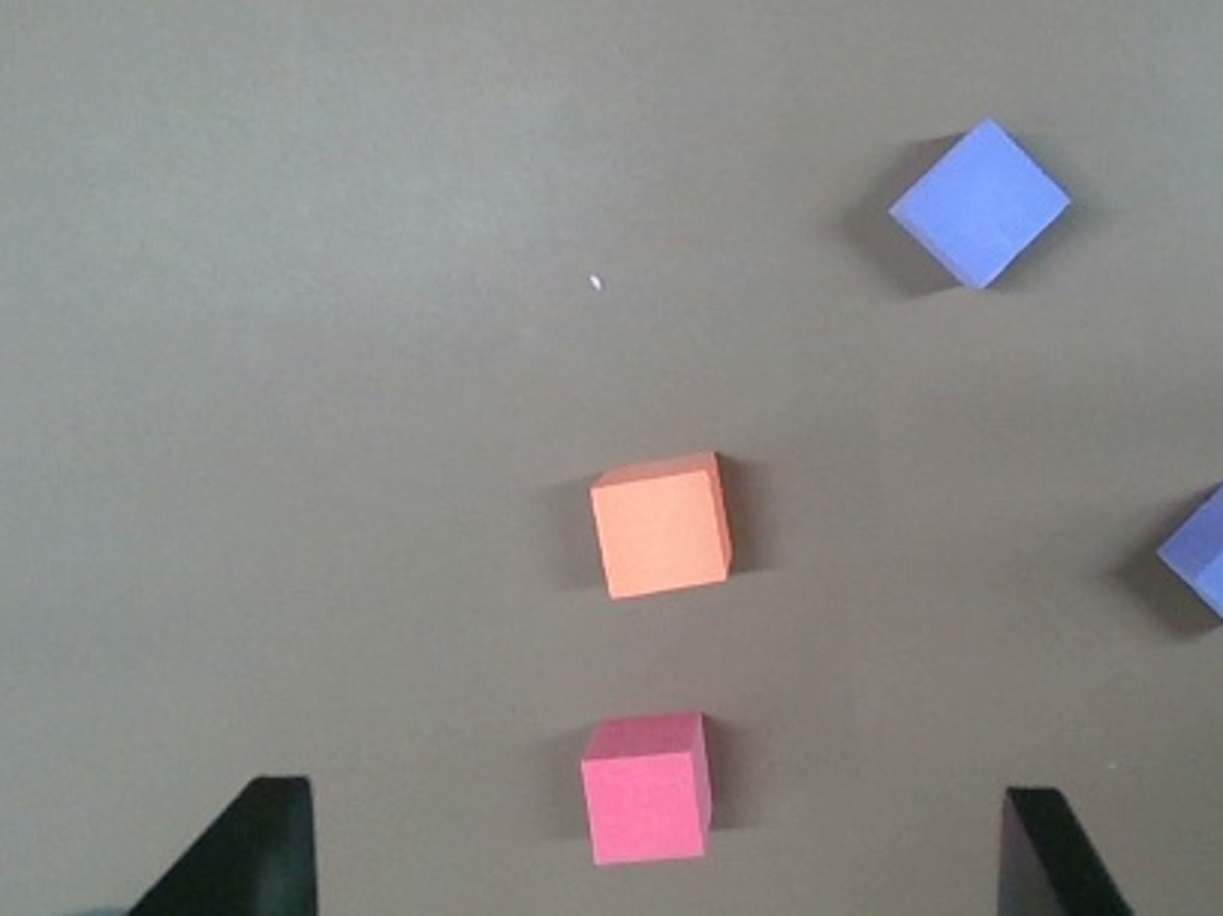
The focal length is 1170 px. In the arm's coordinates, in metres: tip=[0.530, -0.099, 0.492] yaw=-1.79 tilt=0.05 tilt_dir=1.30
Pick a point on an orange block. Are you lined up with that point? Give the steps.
Orange block: pixel (658, 510)
Spot straight below the gripper: (758, 439)
Offset right in the image ~ -0.051 m
Offset up in the image ~ -0.029 m
Image right, in the arm's axes = (cos(yaw), sin(yaw)) = (cos(-1.79), sin(-1.79)) = (-0.217, -0.976)
Image up, in the arm's axes = (-sin(yaw), cos(yaw)) = (0.976, -0.217)
Move = offset right * image right + offset up * image up = -0.051 * (-0.217, -0.976) + (-0.029) * (0.976, -0.217) = (-0.017, 0.056) m
Goal = tip + move = (0.530, -0.099) + (-0.017, 0.056) = (0.513, -0.043) m
Distance to move = sqrt((-0.017)**2 + 0.056**2) = 0.059 m
Lined up (within 0.02 m)? 0.059 >= 0.02, so no
